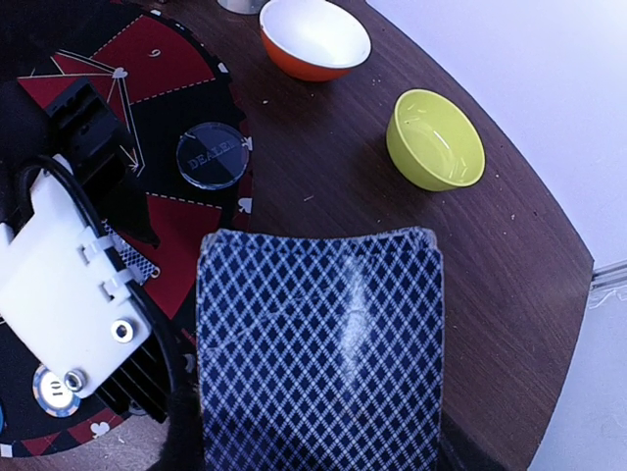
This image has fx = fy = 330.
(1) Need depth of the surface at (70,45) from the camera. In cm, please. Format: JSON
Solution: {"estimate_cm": 24.9}
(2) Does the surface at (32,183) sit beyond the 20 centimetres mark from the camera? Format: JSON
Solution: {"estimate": false}
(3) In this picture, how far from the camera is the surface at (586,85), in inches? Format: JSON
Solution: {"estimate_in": 12.3}
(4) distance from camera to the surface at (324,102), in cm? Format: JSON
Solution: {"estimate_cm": 33.2}
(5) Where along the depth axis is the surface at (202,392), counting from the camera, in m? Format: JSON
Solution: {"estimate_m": 0.063}
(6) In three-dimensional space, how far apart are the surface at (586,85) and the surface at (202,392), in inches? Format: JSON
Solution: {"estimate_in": 20.2}
